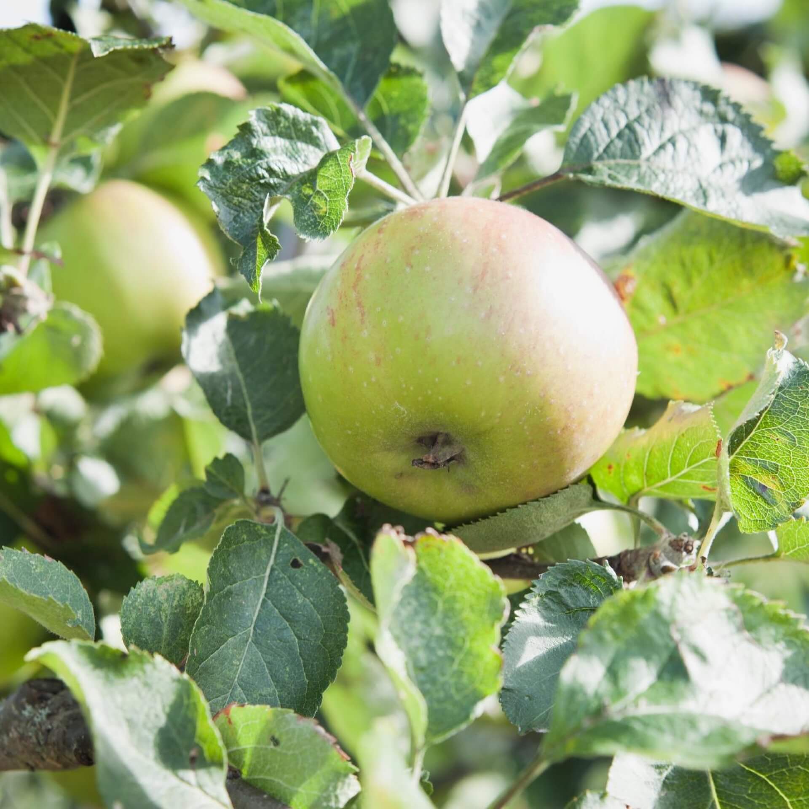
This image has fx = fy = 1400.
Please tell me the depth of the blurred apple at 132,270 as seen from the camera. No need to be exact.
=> 19 inches.
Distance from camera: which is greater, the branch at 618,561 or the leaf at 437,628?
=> The branch.
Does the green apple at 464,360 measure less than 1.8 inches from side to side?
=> No.
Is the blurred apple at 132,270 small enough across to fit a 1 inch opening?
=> No.
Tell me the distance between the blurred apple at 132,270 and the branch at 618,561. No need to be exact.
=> 9 inches.
